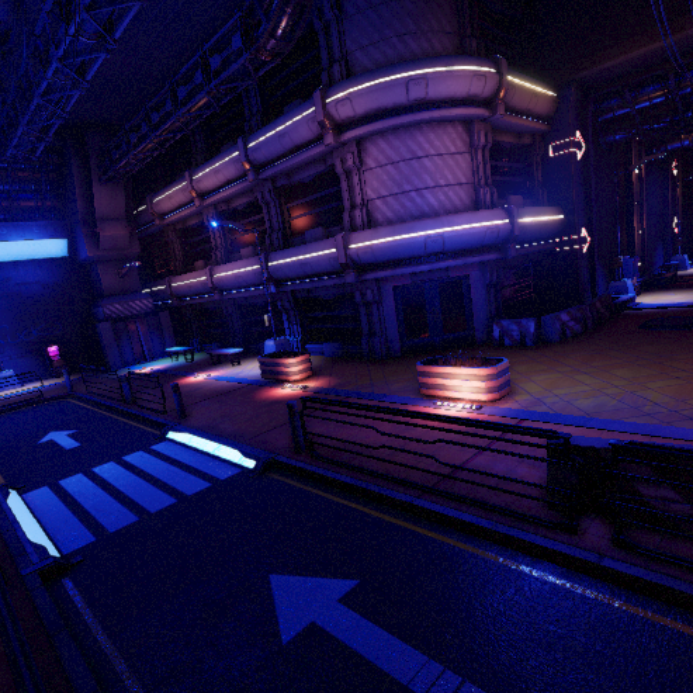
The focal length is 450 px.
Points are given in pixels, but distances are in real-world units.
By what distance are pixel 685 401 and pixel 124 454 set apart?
1248 centimetres

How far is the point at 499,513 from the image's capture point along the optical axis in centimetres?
587

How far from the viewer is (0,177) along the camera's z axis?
23.5m

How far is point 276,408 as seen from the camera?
41.2 ft

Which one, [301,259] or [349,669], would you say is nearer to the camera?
[349,669]

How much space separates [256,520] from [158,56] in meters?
18.8

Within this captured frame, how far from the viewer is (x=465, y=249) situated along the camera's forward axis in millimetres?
15268

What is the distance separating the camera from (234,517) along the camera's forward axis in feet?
23.7

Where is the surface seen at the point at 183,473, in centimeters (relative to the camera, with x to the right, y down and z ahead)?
(-347, 271, 946)

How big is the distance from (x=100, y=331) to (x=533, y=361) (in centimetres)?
2268

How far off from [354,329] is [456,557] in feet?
43.6

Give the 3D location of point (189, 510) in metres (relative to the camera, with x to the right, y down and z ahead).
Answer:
(-2.74, 2.88, 7.72)

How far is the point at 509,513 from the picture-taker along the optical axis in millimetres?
5759

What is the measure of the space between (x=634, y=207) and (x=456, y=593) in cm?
2668

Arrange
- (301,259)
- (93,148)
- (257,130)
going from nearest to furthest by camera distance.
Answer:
(301,259) → (257,130) → (93,148)

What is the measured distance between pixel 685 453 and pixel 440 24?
1548cm

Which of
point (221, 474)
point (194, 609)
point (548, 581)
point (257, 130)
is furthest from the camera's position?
point (257, 130)

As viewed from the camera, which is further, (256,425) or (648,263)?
(648,263)

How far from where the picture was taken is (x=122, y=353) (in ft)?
85.3

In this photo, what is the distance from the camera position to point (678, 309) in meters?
17.3

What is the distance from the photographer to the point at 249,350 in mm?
23993

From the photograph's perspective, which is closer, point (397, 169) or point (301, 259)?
point (397, 169)

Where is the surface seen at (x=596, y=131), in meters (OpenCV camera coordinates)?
(11.76, -10.07, 21.60)
